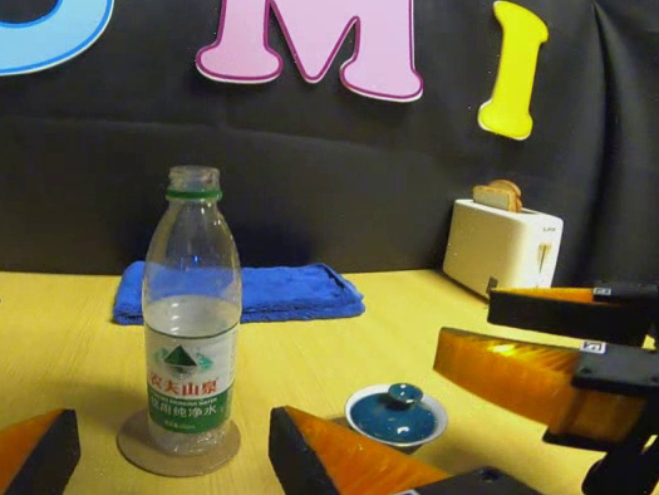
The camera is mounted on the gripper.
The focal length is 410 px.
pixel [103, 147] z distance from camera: 416 mm
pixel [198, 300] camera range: 206 mm
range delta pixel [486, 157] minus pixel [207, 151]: 222 mm
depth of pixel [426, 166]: 648 mm
